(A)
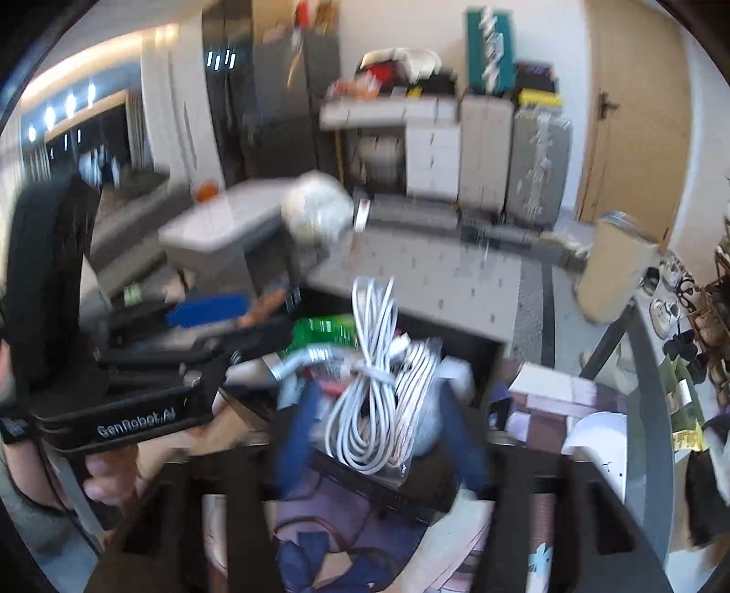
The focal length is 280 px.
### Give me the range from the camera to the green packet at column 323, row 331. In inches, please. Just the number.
7.1

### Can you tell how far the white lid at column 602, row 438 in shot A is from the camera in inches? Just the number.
6.5

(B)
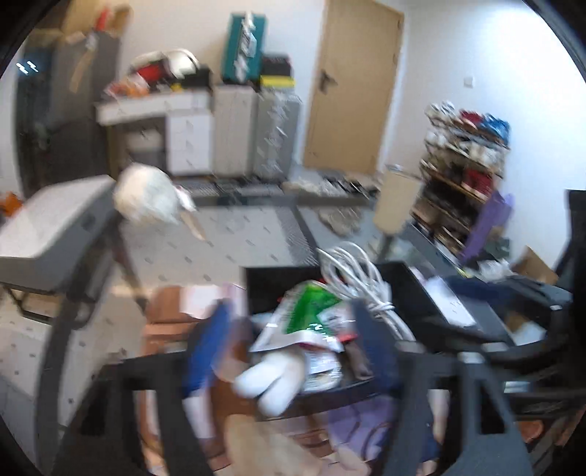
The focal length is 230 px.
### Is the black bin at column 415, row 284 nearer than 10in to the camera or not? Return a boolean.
true

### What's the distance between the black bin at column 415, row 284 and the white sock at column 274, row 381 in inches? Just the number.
6.9

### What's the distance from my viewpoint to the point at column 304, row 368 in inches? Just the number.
4.7

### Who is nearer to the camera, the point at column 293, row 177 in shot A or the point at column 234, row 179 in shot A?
point at column 293, row 177 in shot A

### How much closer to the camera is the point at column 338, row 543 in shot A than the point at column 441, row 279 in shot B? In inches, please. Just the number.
7.5

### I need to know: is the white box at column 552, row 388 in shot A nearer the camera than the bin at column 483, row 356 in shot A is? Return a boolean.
false

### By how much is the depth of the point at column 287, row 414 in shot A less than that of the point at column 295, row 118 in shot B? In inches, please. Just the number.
54.2

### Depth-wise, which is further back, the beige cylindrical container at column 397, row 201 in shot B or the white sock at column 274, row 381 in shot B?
beige cylindrical container

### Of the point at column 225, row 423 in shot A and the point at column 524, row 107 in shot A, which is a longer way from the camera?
point at column 524, row 107 in shot A

